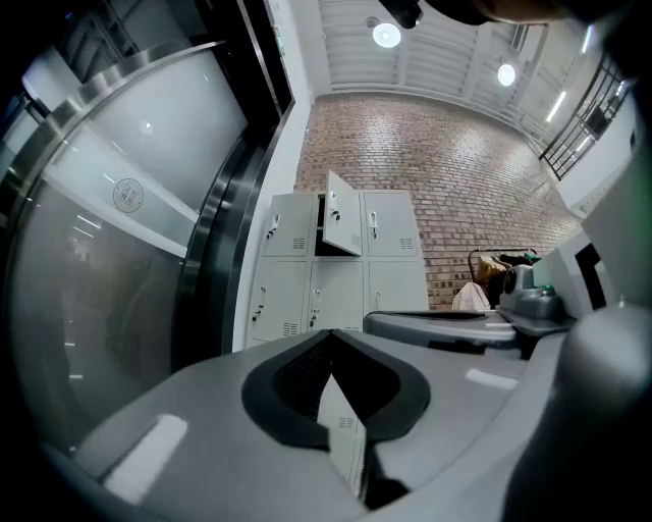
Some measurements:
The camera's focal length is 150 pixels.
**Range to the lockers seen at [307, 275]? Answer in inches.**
The lockers seen at [307, 275] sits about 30.3 inches away.

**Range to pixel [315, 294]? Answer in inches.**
Pixel [315, 294] sits about 28.9 inches away.

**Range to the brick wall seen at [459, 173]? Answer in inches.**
The brick wall seen at [459, 173] sits about 54.6 inches away.

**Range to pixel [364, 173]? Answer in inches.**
Pixel [364, 173] sits about 58.8 inches away.

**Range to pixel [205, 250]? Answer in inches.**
Pixel [205, 250] sits about 26.8 inches away.

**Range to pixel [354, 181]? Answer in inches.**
Pixel [354, 181] sits about 57.8 inches away.

